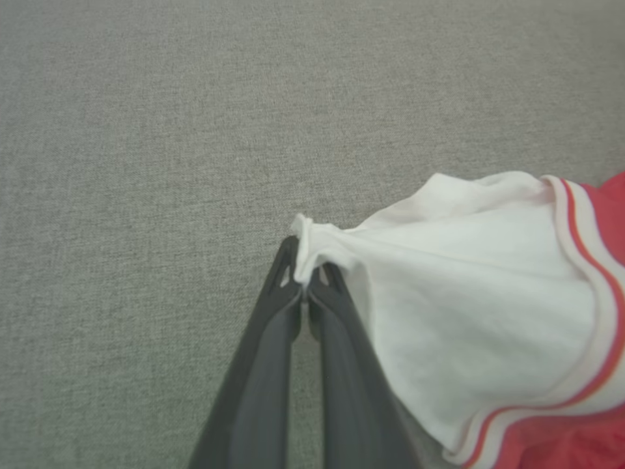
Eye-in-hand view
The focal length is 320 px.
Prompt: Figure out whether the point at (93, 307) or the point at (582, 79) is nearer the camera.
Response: Going with the point at (93, 307).

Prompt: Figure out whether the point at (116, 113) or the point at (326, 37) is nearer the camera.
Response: Going with the point at (116, 113).

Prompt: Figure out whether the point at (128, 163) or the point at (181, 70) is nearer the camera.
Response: Going with the point at (128, 163).

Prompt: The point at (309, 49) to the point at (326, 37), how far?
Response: My estimate is 19 mm.

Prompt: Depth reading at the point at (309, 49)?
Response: 193 mm.

